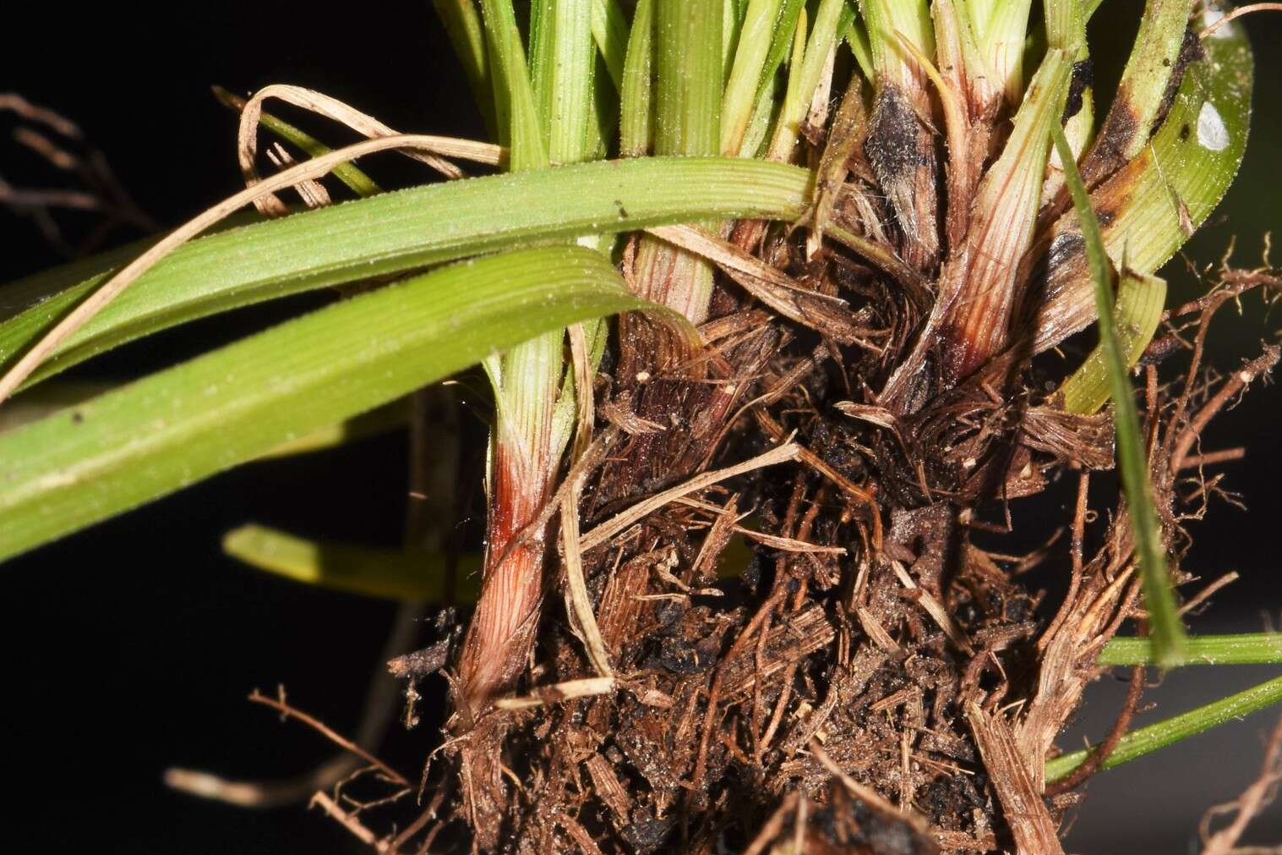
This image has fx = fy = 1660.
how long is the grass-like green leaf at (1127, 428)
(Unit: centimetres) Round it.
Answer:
2
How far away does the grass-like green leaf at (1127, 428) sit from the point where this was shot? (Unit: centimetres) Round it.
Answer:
6
